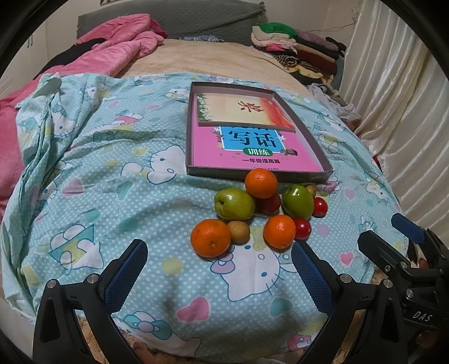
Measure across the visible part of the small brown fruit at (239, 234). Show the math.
Actual size ≈ 2.7 cm
Endpoints: (236, 220), (242, 243)
Size in the image = sqrt((242 - 236)^2 + (243 - 220)^2) = 24 px
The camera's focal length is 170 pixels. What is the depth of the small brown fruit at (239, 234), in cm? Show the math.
Depth = focal length * actual size / size in the image = 170 * 2.7 / 24 = 19.1 cm
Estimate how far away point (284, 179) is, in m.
0.228
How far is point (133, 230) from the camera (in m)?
0.164
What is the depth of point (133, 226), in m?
0.165
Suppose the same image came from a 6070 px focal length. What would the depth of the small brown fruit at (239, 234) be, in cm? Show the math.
Depth = focal length * actual size / size in the image = 6070 * 2.7 / 24 = 682.9 cm
